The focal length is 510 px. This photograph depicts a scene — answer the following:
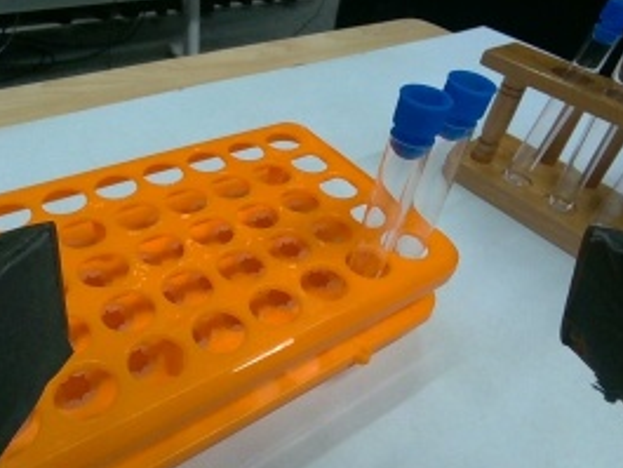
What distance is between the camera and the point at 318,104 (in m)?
0.407

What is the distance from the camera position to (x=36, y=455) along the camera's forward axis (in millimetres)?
128

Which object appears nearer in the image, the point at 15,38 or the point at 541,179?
the point at 541,179

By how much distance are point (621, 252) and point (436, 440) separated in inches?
5.92

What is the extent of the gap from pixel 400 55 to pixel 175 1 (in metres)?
1.927

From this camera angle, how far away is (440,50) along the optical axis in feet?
1.769

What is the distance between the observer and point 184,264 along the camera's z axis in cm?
18.7

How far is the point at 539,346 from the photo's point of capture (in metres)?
0.251

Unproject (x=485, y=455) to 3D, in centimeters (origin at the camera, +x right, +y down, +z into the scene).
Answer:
(6.6, 8.5, 20.5)

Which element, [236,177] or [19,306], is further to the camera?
[236,177]

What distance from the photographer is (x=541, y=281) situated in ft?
0.944

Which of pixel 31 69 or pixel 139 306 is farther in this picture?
pixel 31 69

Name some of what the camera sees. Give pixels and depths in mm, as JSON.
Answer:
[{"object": "orange tube rack", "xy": [156, 283], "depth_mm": 177}]

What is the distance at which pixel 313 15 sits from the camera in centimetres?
243.0

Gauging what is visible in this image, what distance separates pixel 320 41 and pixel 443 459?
47.2cm

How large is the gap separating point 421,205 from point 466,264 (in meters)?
0.103

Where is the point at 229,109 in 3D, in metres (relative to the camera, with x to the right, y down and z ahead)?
(-0.063, -0.094, 0.379)

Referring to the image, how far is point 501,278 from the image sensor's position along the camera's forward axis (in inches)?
11.19
